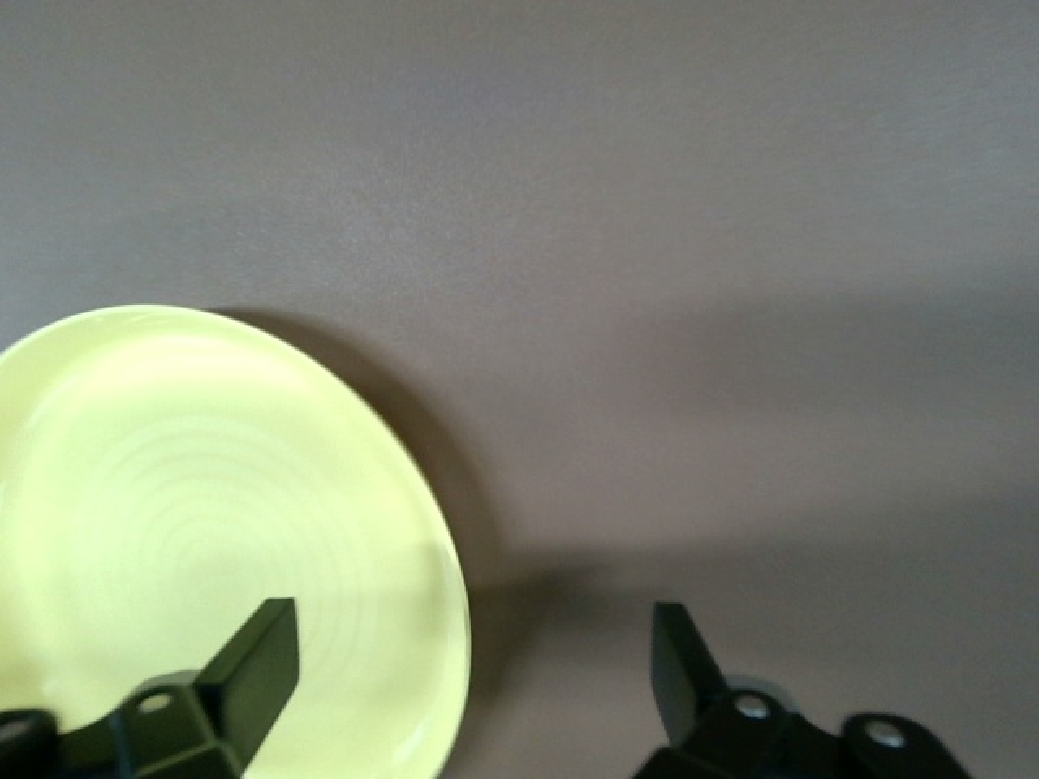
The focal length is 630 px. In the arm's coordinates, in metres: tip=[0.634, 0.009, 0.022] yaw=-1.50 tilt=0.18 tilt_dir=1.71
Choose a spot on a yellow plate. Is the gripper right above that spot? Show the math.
Yellow plate: at (197, 474)
Going straight down, the gripper lands at: (502, 578)
Gap right in the picture ≈ -0.097 m
Gap up in the picture ≈ 0.031 m
Picture right, in the arm's axes = (cos(yaw), sin(yaw)) = (cos(-1.50), sin(-1.50)) = (0.071, -0.997)
Picture up, in the arm's axes = (-sin(yaw), cos(yaw)) = (0.997, 0.071)
Move = gap right · picture right + gap up · picture up = -0.097 · (0.071, -0.997) + 0.031 · (0.997, 0.071) = (0.024, 0.099) m
New position = tip + move = (0.634, 0.009) + (0.024, 0.099) = (0.658, 0.108) m
Length of the move = √(0.024² + 0.099²) = 0.102 m
Lined up (within 0.02 m)? 0.102 ≥ 0.02, so no
